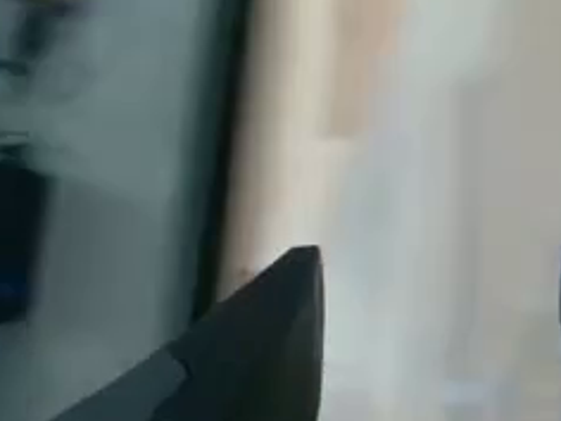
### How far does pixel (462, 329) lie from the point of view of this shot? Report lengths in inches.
About 9.8 in from the camera.

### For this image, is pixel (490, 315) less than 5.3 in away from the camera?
no

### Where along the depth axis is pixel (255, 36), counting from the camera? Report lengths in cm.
I'd estimate 37.1 cm.

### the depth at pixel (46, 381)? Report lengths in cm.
Depth: 246.7 cm.

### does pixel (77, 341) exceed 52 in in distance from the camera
yes

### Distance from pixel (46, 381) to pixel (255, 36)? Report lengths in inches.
It's about 89.9 in.

